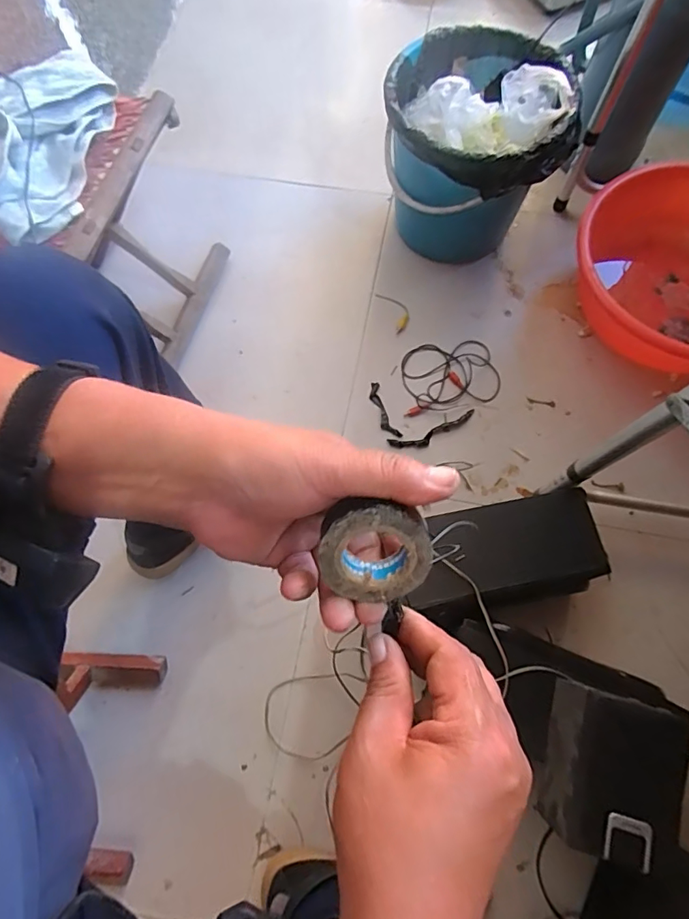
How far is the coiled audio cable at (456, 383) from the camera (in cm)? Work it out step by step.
Endpoints: (401, 378), (500, 378)
True size ≈ 17.2 cm
Size in the image = 500 - 401 = 99 px
Focal length ≈ 500 px
Distance from the camera = focal length · true size / size in the image = 500 · 17.2 / 99 = 86.9 cm
